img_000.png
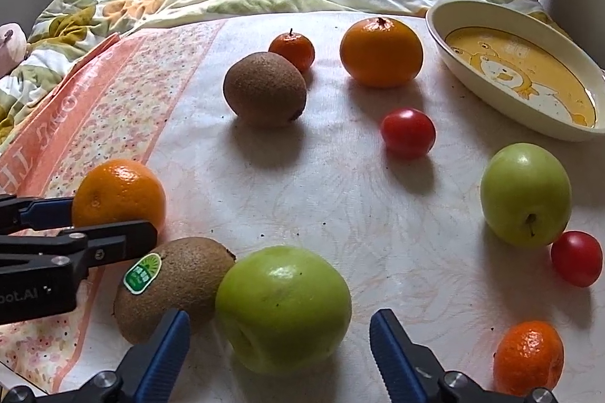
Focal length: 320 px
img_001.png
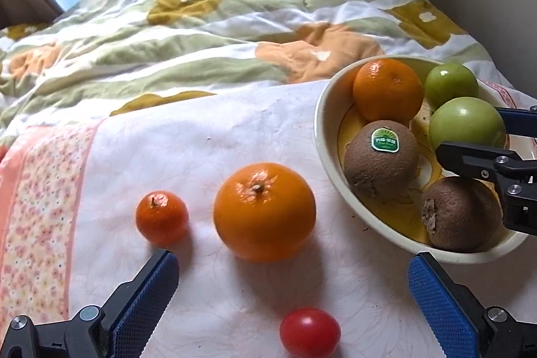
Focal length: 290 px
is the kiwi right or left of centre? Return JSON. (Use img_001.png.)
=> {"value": "right"}
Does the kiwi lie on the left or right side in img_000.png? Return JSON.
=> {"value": "left"}
